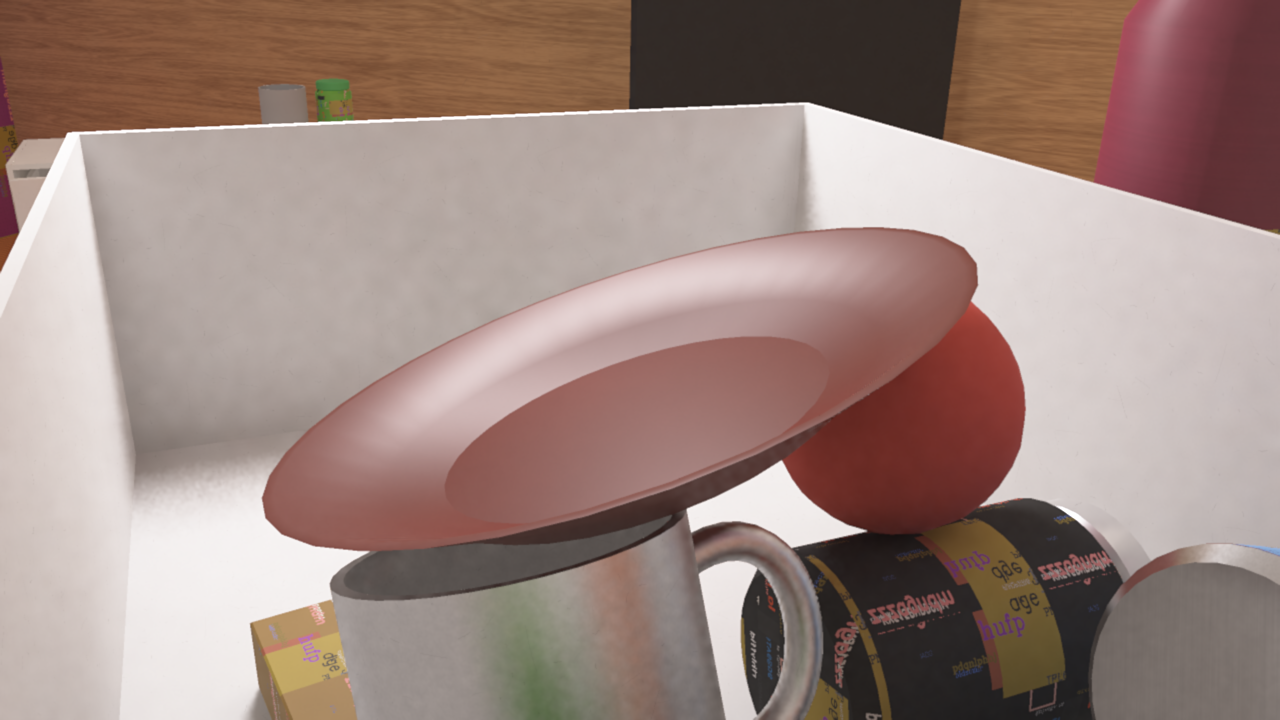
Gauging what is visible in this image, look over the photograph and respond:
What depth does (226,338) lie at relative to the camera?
1.786 ft

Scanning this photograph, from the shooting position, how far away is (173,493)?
0.511m

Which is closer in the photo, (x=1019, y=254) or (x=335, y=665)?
(x=335, y=665)

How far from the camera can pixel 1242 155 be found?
41.9 centimetres

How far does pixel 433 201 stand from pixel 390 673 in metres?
0.390

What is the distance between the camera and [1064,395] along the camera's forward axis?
1.513 feet

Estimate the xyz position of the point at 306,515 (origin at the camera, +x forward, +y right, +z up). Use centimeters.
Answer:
(24.6, -7.9, -3.7)

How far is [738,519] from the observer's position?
501 millimetres

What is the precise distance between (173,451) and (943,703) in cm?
42.1

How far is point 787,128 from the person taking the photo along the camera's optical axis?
0.629 meters

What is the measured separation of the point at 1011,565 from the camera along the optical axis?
1.074 ft

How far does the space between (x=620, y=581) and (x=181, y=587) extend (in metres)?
0.305

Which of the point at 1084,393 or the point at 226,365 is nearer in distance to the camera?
the point at 1084,393

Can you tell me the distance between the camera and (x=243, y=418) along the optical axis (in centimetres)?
56.3

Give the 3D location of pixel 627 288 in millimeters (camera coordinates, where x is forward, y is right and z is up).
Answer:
(363, -4, 25)

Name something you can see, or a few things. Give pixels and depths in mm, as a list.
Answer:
- plate [622, 394]: 307 mm

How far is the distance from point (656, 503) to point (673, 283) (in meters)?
0.156

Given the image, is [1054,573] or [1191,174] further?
[1191,174]
